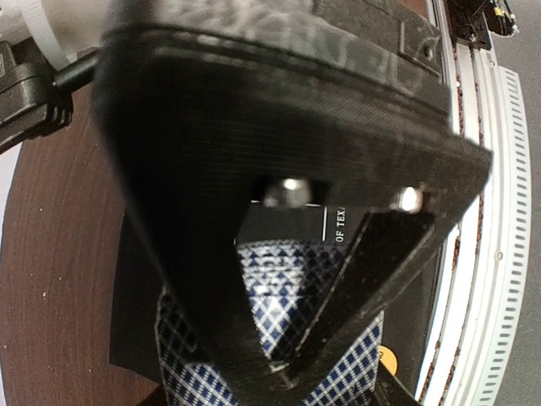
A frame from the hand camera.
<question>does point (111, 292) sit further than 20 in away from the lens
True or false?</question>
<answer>False</answer>
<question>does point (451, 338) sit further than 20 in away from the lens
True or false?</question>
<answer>False</answer>
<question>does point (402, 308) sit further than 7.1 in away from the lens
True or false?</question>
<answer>True</answer>
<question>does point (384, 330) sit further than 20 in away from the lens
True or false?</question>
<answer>False</answer>
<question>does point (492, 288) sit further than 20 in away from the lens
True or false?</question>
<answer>False</answer>
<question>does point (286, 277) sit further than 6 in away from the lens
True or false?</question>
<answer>False</answer>
